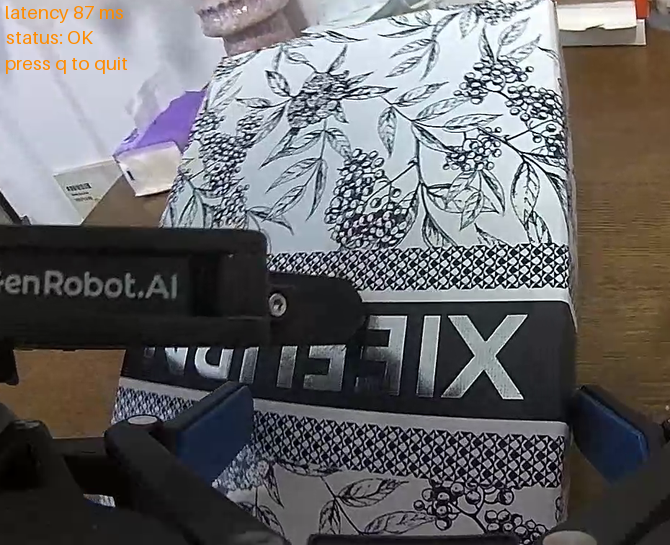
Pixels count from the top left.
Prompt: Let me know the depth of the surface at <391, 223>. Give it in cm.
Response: 15.9 cm

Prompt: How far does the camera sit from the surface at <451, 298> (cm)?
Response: 13.8 cm

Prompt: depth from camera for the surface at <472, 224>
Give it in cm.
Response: 14.0 cm

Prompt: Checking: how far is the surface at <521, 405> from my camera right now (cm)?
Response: 11.5 cm

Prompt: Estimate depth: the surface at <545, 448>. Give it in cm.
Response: 11.0 cm

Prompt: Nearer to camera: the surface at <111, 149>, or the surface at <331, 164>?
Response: The surface at <331, 164>

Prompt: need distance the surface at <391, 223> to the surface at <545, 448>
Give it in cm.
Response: 7.9 cm

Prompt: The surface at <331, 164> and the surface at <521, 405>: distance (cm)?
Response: 10.2 cm

